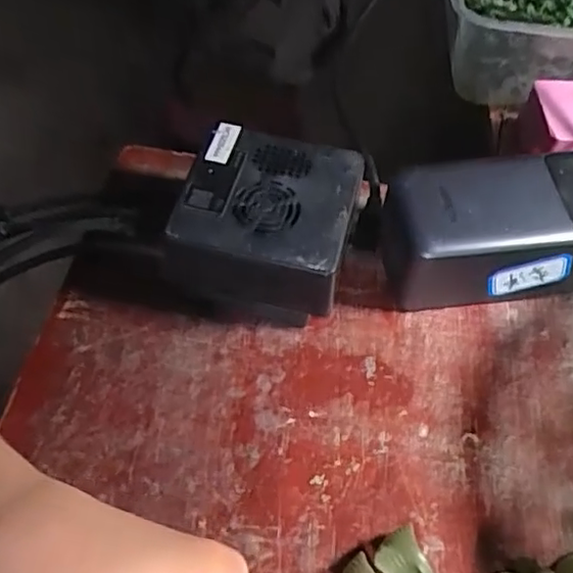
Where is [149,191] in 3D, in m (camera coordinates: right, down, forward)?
(-0.074, -0.051, 0.345)

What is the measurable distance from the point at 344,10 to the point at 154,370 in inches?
39.91

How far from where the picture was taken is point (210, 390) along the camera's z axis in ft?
0.935

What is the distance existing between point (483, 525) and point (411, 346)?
0.084 meters

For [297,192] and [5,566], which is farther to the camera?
[297,192]

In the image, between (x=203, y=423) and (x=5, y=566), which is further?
(x=203, y=423)

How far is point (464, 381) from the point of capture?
0.291 metres

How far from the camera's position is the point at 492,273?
288 millimetres

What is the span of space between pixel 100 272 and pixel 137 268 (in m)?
0.019

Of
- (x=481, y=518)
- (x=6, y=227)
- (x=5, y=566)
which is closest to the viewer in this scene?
(x=5, y=566)

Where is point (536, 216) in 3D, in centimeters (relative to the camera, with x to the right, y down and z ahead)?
(11.1, -3.1, 28.0)

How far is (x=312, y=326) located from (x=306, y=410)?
0.140ft

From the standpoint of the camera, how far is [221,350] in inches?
11.67

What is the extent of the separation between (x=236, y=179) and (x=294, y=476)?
0.131 m

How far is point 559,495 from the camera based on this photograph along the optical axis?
0.862 feet

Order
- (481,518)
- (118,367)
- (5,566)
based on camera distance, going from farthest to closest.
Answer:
1. (118,367)
2. (481,518)
3. (5,566)

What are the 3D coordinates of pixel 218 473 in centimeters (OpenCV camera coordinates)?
(-2.8, 7.8, 26.4)

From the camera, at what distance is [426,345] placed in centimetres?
30.0

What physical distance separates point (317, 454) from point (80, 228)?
0.158 m

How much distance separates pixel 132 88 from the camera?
1739 mm

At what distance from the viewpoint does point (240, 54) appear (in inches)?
59.86

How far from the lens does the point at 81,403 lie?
10.97 inches
